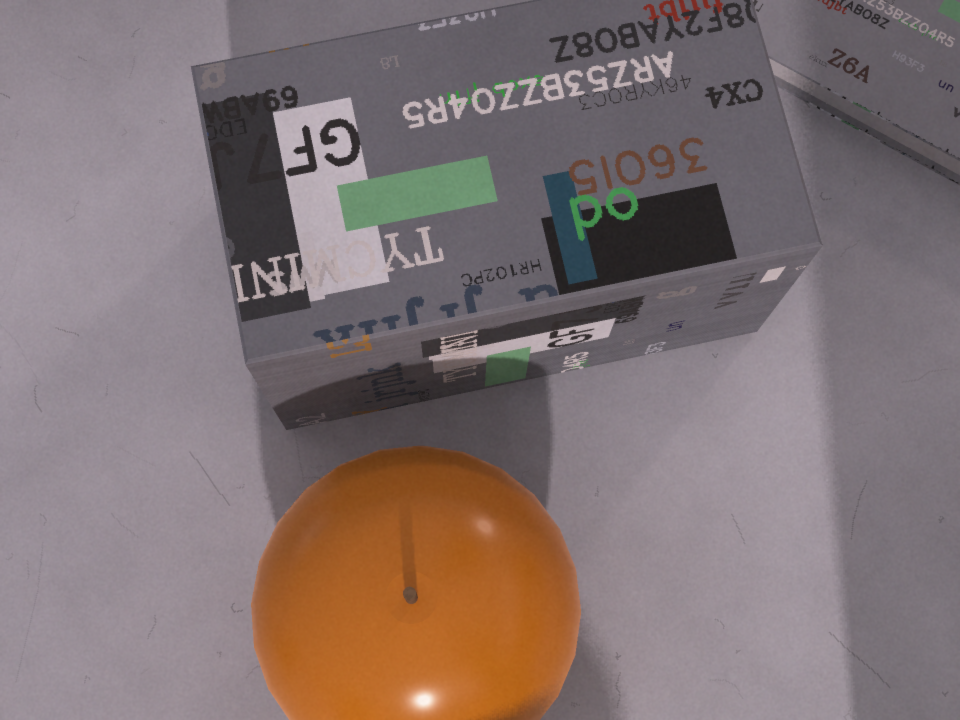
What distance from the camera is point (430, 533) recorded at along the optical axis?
0.285m

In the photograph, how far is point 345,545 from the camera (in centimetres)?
28.6

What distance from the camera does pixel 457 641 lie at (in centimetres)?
28.0

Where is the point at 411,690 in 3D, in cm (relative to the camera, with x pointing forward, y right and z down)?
(28.0, -1.3, 6.4)

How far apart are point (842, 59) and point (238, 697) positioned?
0.711ft

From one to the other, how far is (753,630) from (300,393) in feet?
0.400

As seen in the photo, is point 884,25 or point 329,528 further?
point 884,25

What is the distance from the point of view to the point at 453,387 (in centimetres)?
34.8

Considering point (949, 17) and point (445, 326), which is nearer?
point (445, 326)

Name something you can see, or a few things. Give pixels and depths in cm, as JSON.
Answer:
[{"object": "box", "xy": [500, 198], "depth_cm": 29.5}]

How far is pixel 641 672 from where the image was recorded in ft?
1.120

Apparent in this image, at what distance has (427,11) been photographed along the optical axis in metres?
0.382

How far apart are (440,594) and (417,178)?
0.084 m

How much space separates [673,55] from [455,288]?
6.9 centimetres

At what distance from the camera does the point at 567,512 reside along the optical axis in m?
0.350

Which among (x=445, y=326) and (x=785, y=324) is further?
(x=785, y=324)

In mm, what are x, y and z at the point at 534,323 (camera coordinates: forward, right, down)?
(305, 12, -8)

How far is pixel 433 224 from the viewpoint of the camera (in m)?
0.294
